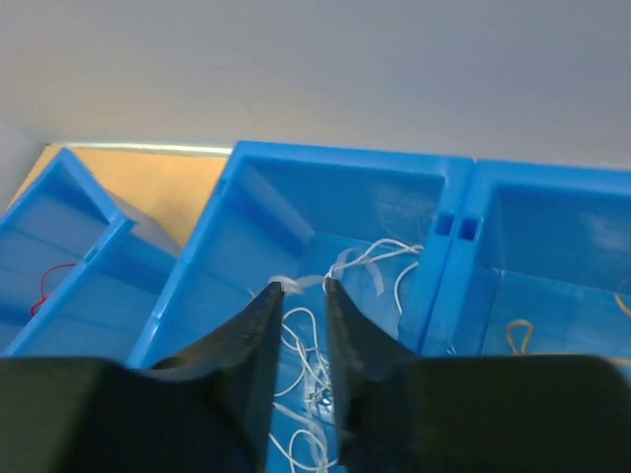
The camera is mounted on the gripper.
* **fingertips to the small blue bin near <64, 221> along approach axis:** 177mm
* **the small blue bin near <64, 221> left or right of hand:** left
